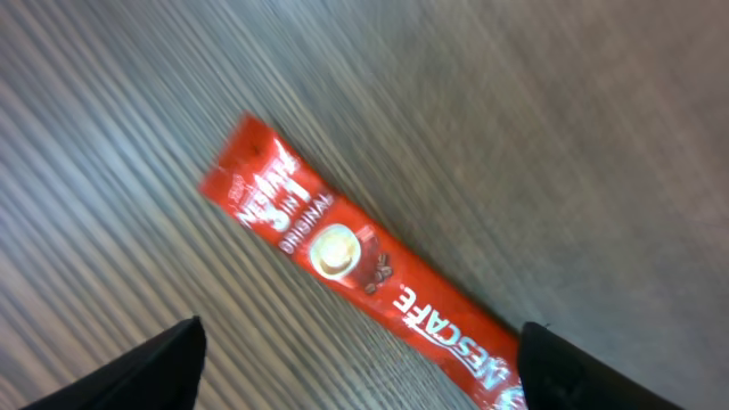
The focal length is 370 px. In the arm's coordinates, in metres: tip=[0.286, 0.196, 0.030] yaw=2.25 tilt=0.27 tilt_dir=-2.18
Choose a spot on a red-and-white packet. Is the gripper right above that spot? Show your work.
Red-and-white packet: at (262, 182)
Going straight down, the gripper lands at: (368, 289)
Offset right in the image ~ -0.037 m
Offset up in the image ~ 0.036 m
Image right, in the arm's axes = (cos(yaw), sin(yaw)) = (cos(2.25), sin(2.25)) = (-0.628, 0.778)
Image up, in the arm's axes = (-sin(yaw), cos(yaw)) = (-0.778, -0.628)
Move = offset right * image right + offset up * image up = -0.037 * (-0.628, 0.778) + 0.036 * (-0.778, -0.628) = (-0.005, -0.051) m
New position = tip + move = (0.286, 0.196) + (-0.005, -0.051) = (0.281, 0.145) m
Distance to move = sqrt((-0.005)**2 + (-0.051)**2) = 0.051 m
Lined up (within 0.02 m)? 0.051 >= 0.02, so no
